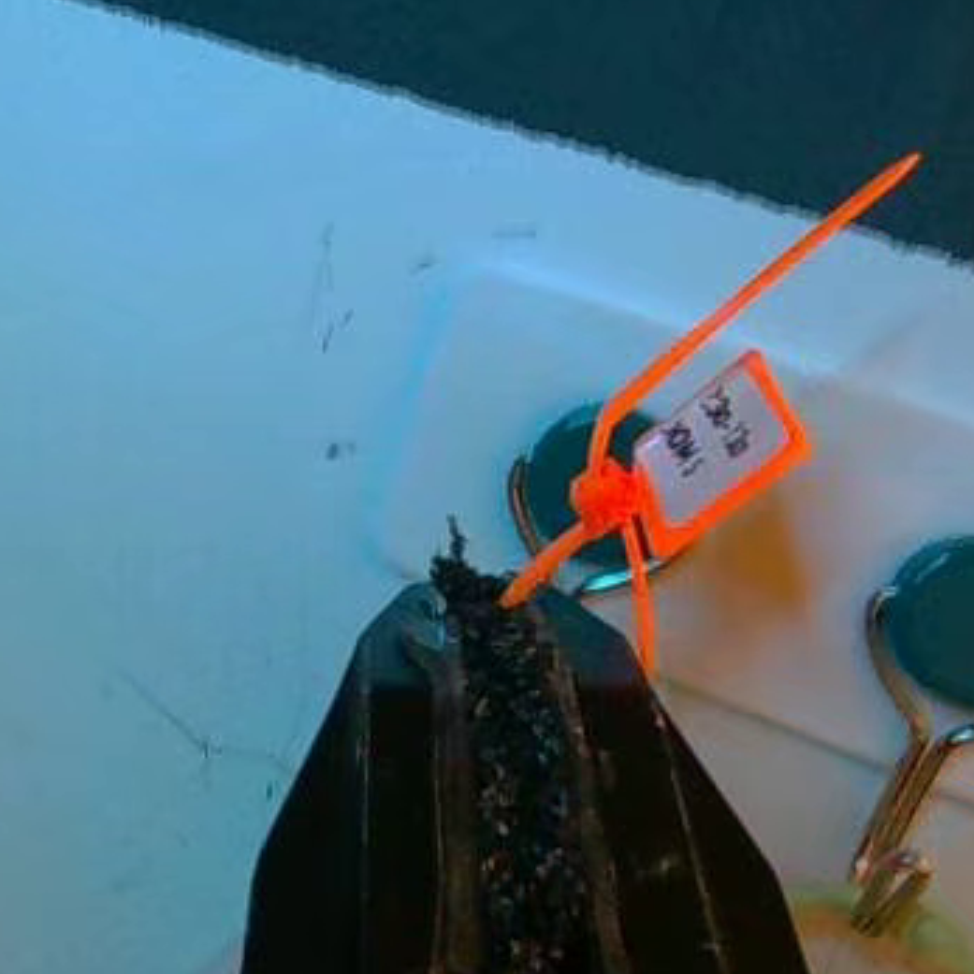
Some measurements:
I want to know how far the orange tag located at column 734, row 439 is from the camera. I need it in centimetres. 10.8 cm
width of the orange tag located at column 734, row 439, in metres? 0.015 m
